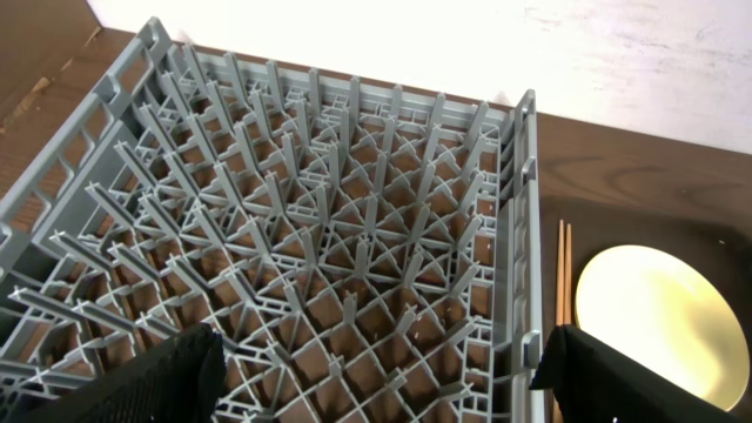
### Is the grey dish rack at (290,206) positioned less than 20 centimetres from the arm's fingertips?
no

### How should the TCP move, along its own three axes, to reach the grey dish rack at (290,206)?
10.5 centimetres to the left / 12.2 centimetres down / 34.3 centimetres forward

